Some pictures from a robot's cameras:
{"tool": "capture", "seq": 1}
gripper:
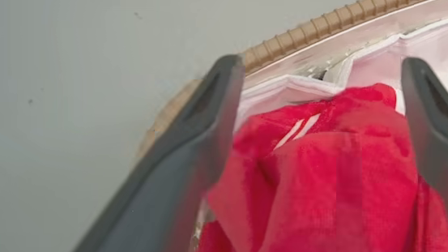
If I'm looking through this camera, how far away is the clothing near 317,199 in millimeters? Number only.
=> 177
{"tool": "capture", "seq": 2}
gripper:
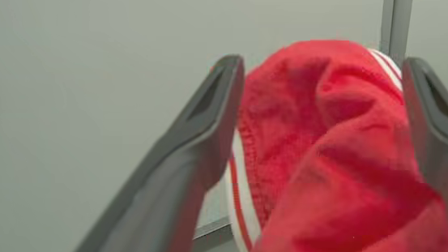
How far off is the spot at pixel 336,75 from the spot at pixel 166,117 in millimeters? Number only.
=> 494
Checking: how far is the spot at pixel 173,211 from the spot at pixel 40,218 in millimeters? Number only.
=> 592
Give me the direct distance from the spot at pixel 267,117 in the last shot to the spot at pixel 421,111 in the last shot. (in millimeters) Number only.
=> 73
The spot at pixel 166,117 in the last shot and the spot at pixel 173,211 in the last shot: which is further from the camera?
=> spot at pixel 166,117 in the last shot
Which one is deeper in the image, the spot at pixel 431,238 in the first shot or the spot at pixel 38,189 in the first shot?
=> spot at pixel 38,189 in the first shot
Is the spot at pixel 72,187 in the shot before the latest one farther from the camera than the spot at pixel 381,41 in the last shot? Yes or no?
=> No.
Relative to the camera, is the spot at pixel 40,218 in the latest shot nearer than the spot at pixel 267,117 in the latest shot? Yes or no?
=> No.
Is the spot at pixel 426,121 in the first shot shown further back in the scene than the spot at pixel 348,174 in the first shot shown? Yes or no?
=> No.
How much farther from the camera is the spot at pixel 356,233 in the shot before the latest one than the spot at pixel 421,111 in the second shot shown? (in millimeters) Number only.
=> 88
